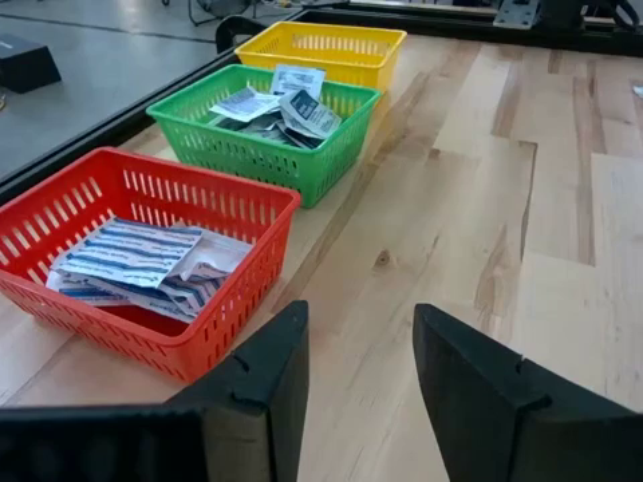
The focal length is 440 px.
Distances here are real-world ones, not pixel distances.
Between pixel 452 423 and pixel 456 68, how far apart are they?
539 mm

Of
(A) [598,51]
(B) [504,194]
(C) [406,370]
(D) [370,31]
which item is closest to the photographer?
(C) [406,370]

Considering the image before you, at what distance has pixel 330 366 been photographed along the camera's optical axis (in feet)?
0.744

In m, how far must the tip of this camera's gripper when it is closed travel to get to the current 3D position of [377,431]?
0.114

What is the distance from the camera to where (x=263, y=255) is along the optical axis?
231mm

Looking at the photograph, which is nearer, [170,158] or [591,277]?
[591,277]

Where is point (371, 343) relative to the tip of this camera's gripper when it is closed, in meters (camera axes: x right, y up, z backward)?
(0.016, -0.036, -0.127)

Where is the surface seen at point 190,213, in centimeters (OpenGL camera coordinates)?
(-8.5, 1.8, -28.4)

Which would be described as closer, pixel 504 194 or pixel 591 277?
pixel 591 277

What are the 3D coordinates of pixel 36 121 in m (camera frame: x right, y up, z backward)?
(-1.578, 0.665, -2.403)

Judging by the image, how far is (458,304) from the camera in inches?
10.02

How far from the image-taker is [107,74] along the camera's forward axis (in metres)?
2.903

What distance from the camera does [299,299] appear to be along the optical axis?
26.2 cm

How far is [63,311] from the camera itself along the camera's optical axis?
210 millimetres

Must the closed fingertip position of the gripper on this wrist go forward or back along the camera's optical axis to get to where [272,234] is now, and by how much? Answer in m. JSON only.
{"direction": "forward", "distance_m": 0.119}

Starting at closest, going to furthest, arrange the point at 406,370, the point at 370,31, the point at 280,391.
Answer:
the point at 280,391 → the point at 406,370 → the point at 370,31

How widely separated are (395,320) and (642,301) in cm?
14.7

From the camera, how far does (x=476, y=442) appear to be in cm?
7.2

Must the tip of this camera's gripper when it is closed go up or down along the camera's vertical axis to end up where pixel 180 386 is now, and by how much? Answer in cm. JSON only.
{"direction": "down", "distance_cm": 5.3}

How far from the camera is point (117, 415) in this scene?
36 millimetres

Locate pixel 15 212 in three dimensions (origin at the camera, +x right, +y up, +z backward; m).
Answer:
(-0.174, 0.016, -0.246)

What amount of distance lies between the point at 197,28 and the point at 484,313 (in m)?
3.912

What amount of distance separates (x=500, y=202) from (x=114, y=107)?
8.684 feet

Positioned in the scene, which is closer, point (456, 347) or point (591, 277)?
point (456, 347)

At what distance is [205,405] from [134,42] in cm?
398.9

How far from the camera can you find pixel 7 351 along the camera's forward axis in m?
0.238

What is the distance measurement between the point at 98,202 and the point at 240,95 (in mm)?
137
